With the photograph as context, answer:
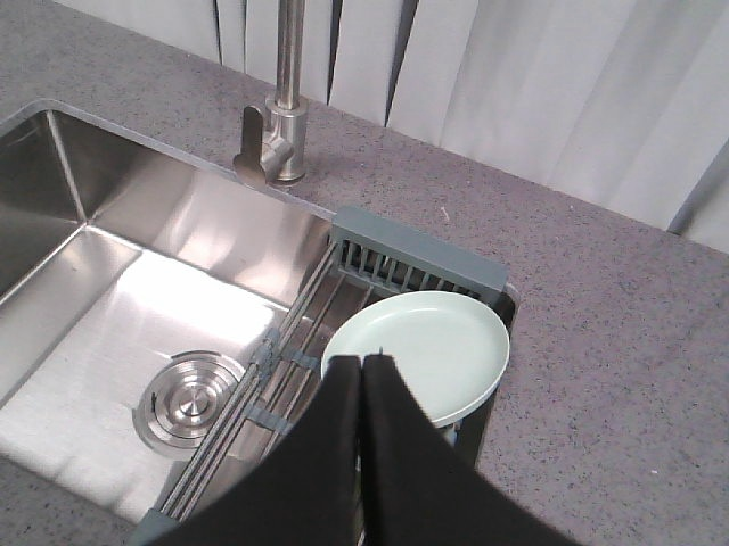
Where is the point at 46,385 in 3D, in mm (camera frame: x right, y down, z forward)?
(-368, 149, 652)

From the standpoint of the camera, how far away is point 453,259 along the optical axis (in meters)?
0.59

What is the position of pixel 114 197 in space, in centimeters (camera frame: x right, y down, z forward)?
(-32.5, -7.6, 73.1)

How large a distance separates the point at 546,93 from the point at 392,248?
0.24m

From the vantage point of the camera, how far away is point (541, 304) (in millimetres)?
571

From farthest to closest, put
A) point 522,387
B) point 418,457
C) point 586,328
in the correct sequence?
point 586,328
point 522,387
point 418,457

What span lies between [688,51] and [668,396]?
1.060ft

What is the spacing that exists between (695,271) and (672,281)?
0.04 metres

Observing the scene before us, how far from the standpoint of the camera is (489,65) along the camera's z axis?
2.048ft

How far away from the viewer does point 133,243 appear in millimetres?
784

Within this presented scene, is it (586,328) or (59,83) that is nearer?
(586,328)

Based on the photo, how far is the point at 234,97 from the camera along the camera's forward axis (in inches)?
28.08

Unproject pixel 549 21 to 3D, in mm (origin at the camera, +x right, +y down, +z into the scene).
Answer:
(181, -233, 561)

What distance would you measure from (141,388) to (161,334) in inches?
2.82

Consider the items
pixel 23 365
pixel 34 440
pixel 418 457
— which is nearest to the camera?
pixel 418 457

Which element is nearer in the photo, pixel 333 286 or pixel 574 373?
pixel 574 373

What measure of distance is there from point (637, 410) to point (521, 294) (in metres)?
0.15

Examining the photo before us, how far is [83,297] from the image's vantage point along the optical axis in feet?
2.39

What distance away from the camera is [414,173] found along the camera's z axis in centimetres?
67.3

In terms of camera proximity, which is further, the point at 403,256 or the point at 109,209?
the point at 109,209

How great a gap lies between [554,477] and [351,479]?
1.440 ft

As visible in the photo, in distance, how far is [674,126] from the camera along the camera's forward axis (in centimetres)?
58.2

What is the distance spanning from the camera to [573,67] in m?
0.58
